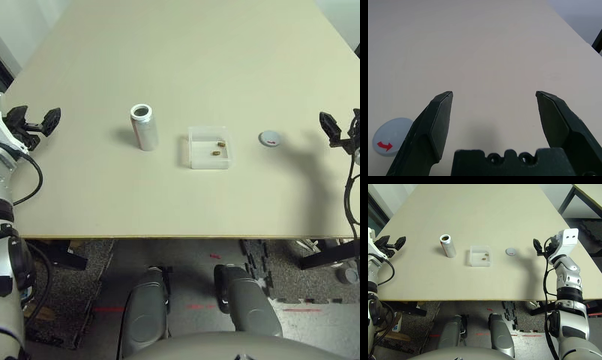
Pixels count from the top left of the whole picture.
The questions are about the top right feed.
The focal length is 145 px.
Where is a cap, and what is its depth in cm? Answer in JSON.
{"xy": [391, 136], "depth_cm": 17.9}
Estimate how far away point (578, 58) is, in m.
0.34
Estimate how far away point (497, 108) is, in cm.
22.1
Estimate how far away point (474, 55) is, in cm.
33.4
